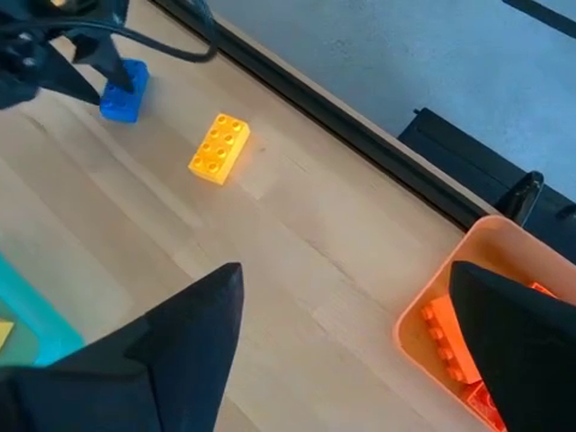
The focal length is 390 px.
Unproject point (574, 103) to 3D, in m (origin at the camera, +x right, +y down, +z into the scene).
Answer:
(0.974, -0.381, 1.259)

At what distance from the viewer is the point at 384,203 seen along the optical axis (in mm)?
364

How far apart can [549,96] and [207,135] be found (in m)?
1.360

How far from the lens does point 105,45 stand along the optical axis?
0.360 m

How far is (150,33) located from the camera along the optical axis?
45.7cm

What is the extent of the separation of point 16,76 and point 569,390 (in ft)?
1.228

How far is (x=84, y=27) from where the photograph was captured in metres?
0.305

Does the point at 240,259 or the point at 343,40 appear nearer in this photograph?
the point at 240,259

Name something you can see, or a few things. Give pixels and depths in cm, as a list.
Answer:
- orange tray (503,257): 31.8 cm

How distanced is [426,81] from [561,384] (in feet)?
4.720

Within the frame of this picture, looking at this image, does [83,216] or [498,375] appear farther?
[83,216]

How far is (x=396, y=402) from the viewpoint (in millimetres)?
311

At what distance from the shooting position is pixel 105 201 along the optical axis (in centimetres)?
39.5

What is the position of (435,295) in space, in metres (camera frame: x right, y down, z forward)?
(0.128, 0.070, 0.331)

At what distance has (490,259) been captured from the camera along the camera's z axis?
0.329 meters

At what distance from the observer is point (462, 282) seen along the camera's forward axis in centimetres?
9.6

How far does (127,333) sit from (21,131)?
1.516 ft

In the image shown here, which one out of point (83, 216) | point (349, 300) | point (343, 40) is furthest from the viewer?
point (343, 40)
